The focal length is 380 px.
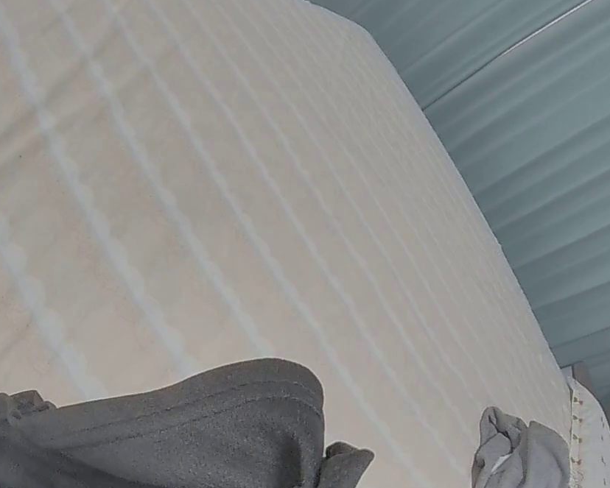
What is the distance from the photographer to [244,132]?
49.4 centimetres

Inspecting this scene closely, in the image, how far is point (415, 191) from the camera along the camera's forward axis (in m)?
0.835

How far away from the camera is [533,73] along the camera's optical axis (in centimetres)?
128.8

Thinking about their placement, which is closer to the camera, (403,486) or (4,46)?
(4,46)

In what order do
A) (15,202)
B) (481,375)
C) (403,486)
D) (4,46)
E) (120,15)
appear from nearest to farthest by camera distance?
(15,202)
(4,46)
(403,486)
(120,15)
(481,375)

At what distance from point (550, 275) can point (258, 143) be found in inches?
57.46

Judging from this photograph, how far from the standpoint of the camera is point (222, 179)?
424 millimetres

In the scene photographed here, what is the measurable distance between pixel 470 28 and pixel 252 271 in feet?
4.924

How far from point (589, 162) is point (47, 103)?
163.5 cm

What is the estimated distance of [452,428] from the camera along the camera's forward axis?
0.514 metres

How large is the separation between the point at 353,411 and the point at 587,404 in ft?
4.031

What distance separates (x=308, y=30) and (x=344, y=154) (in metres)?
0.421

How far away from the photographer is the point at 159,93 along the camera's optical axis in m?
0.418

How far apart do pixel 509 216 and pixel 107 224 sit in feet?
5.109

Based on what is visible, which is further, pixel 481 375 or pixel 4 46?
pixel 481 375

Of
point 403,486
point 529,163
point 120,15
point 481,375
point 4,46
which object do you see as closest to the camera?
point 4,46

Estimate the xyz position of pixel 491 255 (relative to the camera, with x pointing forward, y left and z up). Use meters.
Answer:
(1.101, -0.572, -0.023)

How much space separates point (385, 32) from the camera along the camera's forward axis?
1.550m

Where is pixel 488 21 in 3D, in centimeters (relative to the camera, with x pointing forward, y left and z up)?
(131.9, -70.1, 89.3)

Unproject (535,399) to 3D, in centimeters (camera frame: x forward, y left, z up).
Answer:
(85.6, -61.7, -39.7)

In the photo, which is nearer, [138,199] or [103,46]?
[138,199]

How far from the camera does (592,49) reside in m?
1.142

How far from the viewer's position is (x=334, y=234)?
524 millimetres
